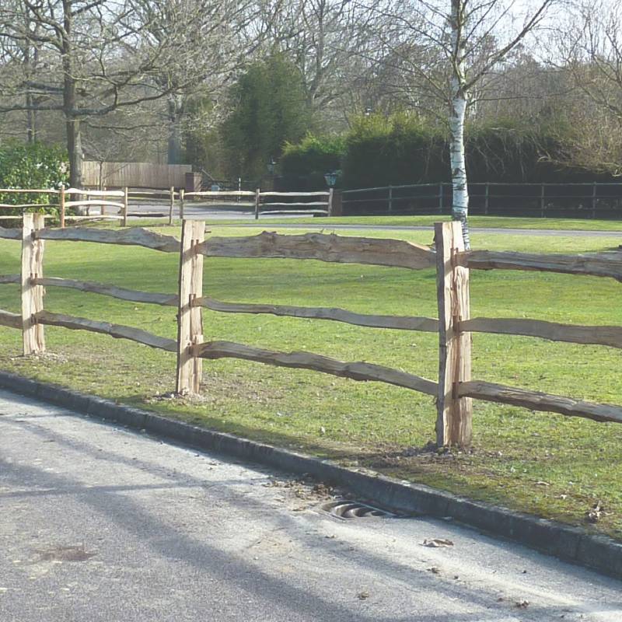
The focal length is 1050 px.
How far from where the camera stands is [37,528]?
18.6 feet

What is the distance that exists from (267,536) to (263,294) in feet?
38.1

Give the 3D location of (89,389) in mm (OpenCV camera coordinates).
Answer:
(-1989, 710, 9430)

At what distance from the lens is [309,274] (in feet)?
67.2

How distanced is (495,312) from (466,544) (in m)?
9.37

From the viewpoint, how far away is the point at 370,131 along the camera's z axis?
149 ft

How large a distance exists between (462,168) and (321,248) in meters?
13.4

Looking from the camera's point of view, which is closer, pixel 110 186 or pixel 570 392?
pixel 570 392

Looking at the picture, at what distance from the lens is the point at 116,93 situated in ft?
113

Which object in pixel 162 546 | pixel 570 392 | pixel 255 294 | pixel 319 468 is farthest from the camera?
pixel 255 294

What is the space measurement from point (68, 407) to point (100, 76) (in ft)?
86.8

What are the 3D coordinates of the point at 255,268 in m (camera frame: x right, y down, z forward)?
(-1.14, -0.87, 21.55)

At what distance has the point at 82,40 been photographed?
3344cm

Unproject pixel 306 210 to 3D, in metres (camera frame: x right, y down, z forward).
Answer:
(-0.19, -4.58, 47.66)

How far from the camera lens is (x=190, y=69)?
34.4 meters

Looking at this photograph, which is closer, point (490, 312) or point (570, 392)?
point (570, 392)

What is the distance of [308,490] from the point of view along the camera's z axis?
646 centimetres

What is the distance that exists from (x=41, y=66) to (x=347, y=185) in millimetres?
16172

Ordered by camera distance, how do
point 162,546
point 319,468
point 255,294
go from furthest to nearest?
1. point 255,294
2. point 319,468
3. point 162,546

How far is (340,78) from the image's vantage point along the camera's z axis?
56.1 metres

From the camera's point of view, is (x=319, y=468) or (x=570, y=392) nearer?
(x=319, y=468)

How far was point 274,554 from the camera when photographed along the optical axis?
17.1 feet

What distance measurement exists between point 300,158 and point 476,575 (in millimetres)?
48403
